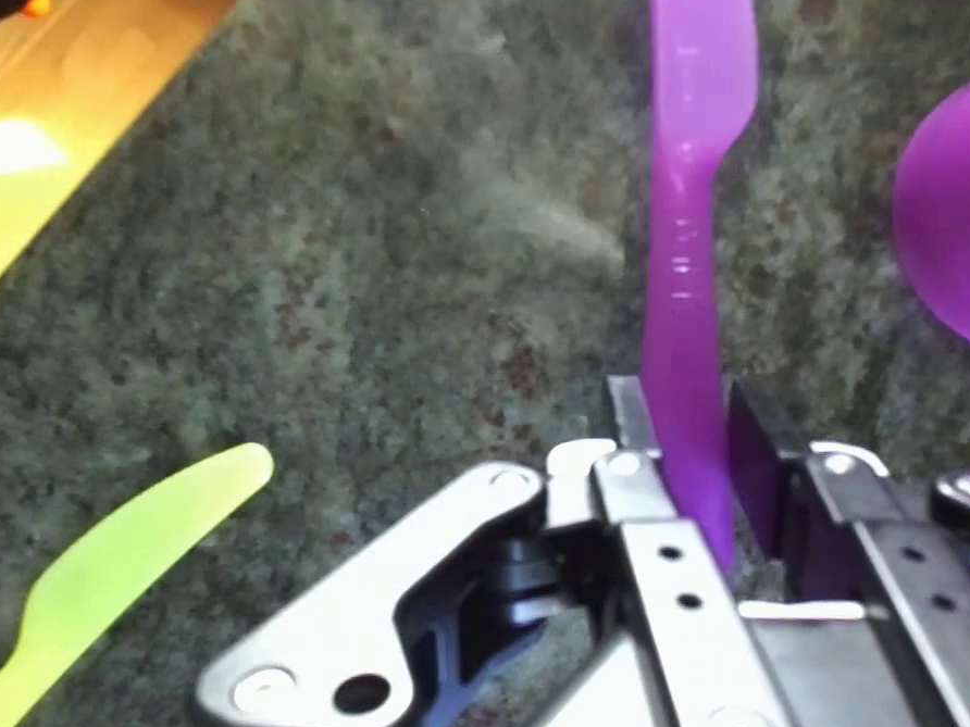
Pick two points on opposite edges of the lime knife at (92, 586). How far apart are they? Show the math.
Physical size ≈ 2.2 cm
Opposite edges: (61, 554), (120, 614)
Apparent size = √((120 - 61)² + (614 - 554)²) = 84 px
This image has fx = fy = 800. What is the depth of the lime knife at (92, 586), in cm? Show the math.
Distance from the camera = focal length × physical size / apparent size = 800 × 2.2 / 84 = 21.0 cm
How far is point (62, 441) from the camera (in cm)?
21.4
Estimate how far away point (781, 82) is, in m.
0.213
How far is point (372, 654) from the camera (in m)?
0.087
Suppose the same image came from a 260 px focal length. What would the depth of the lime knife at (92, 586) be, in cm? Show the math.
Distance from the camera = focal length × physical size / apparent size = 260 × 2.2 / 84 = 6.8 cm
